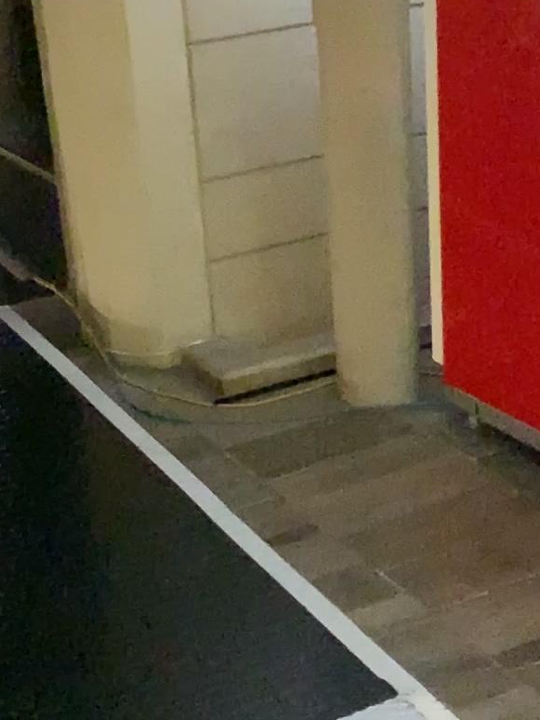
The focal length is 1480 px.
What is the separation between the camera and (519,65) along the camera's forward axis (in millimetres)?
3099

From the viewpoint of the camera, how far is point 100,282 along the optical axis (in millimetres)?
4089

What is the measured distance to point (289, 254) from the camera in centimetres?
418

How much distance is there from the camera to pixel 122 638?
2694 millimetres

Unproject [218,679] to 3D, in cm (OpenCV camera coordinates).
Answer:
(-9, 56, 256)

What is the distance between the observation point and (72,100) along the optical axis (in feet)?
12.8

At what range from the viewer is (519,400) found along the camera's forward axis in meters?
3.37

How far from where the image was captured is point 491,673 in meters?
2.61

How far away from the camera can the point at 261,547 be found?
2997 mm

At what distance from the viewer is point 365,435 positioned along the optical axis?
3578mm
